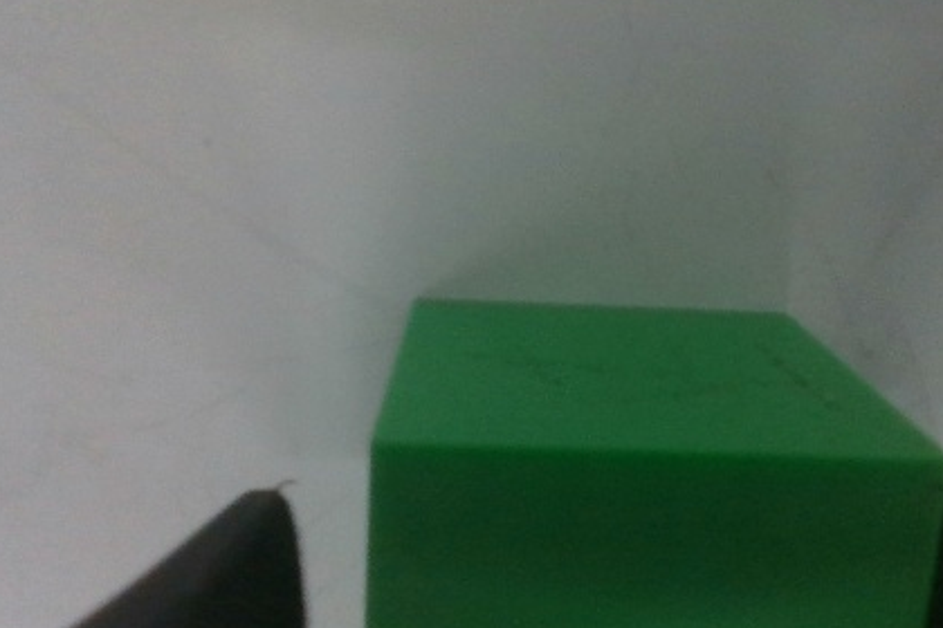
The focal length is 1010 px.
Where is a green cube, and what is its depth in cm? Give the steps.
Position in the image: (658, 492)
Opposite edges: (371, 500), (938, 522)
Size in pixels = sqrt((938 - 371)^2 + (522 - 500)^2) = 567 px
True size: about 5.6 cm
Distance = focal length * true size / size in pixels = 1010 * 5.6 / 567 = 10.0 cm
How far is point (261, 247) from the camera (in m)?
0.13
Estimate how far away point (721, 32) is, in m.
0.13
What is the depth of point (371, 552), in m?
0.10
